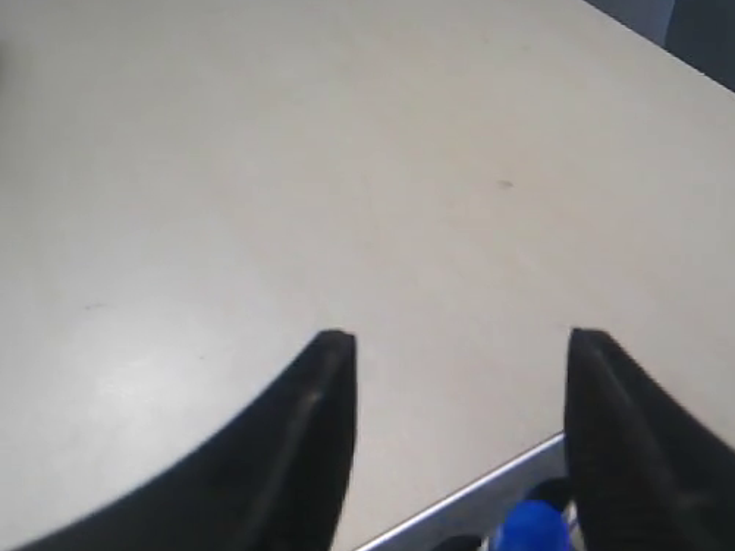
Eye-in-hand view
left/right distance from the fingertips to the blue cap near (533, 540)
Right 1.2 cm.
